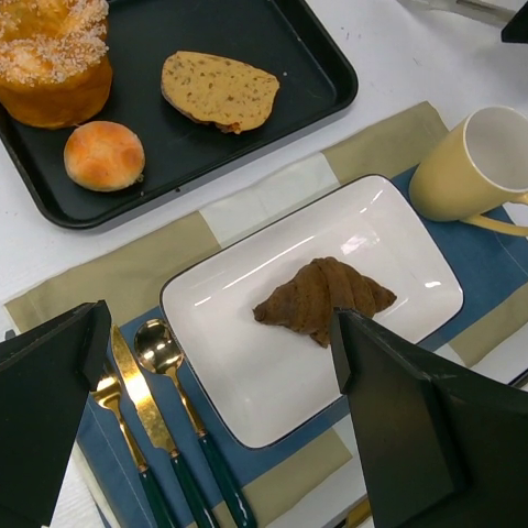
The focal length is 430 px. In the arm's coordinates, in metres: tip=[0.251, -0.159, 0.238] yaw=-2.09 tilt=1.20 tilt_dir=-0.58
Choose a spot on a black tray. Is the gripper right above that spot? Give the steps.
Black tray: pixel (276, 35)
Going straight down, the gripper lands at: (181, 369)
Offset right in the image ≈ 0.086 m
Offset up in the image ≈ 0.358 m
Image right, in the arm's axes = (cos(yaw), sin(yaw)) = (cos(-2.09), sin(-2.09)) = (-0.496, -0.868)
Image up, in the arm's axes = (-sin(yaw), cos(yaw)) = (0.868, -0.496)
Move = offset right · image right + offset up · image up = 0.086 · (-0.496, -0.868) + 0.358 · (0.868, -0.496) = (0.268, -0.252) m
New position = tip + move = (0.251, -0.159) + (0.268, -0.252) = (0.519, -0.411) m
Distance to move = √(0.268² + (-0.252)²) = 0.368 m
Lined up (within 0.02 m)? 0.368 ≥ 0.02, so no
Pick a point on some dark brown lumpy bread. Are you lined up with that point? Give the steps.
Dark brown lumpy bread: pixel (326, 285)
Going straight down, the gripper lands at: (181, 369)
Offset right in the image ≈ 0.109 m
Offset up in the image ≈ 0.063 m
Image right, in the arm's axes = (cos(yaw), sin(yaw)) = (cos(-2.09), sin(-2.09)) = (-0.496, -0.868)
Image up, in the arm's axes = (-sin(yaw), cos(yaw)) = (0.868, -0.496)
Move = offset right · image right + offset up · image up = 0.109 · (-0.496, -0.868) + 0.063 · (0.868, -0.496) = (0.001, -0.126) m
New position = tip + move = (0.251, -0.159) + (0.001, -0.126) = (0.252, -0.285) m
Distance to move = √(0.001² + (-0.126)²) = 0.126 m
Lined up (within 0.02 m)? 0.126 ≥ 0.02, so no
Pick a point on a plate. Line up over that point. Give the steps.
Plate: pixel (267, 378)
Going straight down, the gripper lands at: (181, 369)
Offset right in the image ≈ 0.070 m
Offset up in the image ≈ -0.007 m
Image right, in the arm's axes = (cos(yaw), sin(yaw)) = (cos(-2.09), sin(-2.09)) = (-0.496, -0.868)
Image up, in the arm's axes = (-sin(yaw), cos(yaw)) = (0.868, -0.496)
Move = offset right · image right + offset up · image up = 0.070 · (-0.496, -0.868) + (-0.007) · (0.868, -0.496) = (-0.041, -0.057) m
New position = tip + move = (0.251, -0.159) + (-0.041, -0.057) = (0.210, -0.216) m
Distance to move = √((-0.041)² + (-0.057)²) = 0.070 m
Lined up before moving (within 0.02 m)? 0.070 ≥ 0.02, so no
